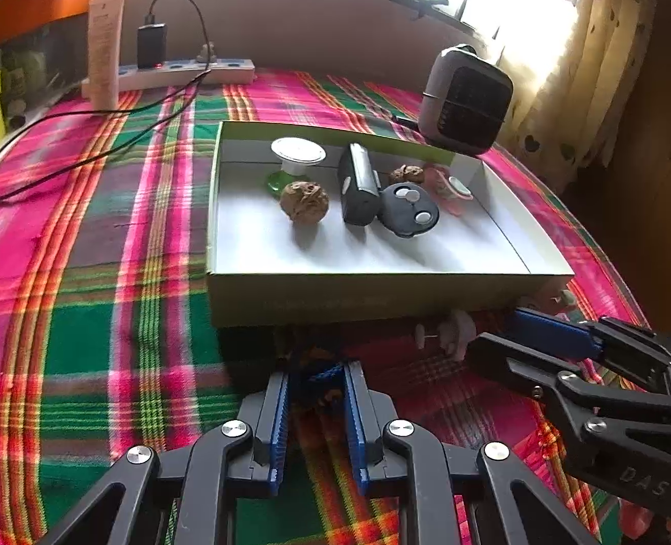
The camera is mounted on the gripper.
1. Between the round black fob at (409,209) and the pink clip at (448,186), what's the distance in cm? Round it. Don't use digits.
Seven centimetres
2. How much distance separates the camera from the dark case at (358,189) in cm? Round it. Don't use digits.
Eighteen centimetres
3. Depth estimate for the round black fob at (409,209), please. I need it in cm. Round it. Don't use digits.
Twenty centimetres
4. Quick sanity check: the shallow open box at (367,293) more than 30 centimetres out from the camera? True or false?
False
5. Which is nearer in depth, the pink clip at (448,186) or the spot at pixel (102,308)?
The spot at pixel (102,308)
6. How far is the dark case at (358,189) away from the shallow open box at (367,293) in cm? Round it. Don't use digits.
Eight centimetres
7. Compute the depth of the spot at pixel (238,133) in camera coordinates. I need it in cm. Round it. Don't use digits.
Twenty centimetres
